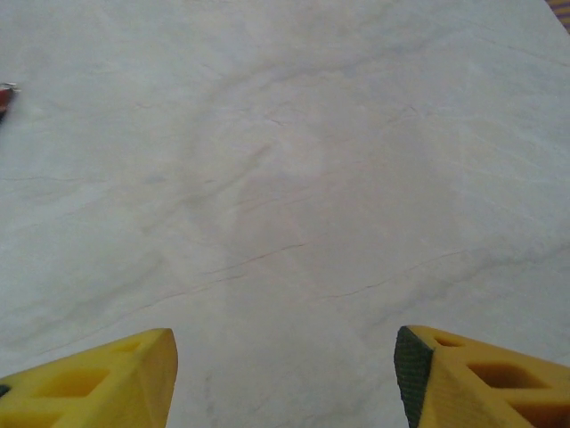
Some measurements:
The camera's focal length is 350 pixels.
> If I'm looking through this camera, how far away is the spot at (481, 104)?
roughly 238 mm
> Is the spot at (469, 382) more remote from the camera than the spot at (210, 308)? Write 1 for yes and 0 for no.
0
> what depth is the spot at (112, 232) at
roughly 206 mm
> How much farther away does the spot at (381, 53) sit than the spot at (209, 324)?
roughly 72 mm
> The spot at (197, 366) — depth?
roughly 177 mm
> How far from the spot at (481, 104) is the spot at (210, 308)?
roughly 221 mm
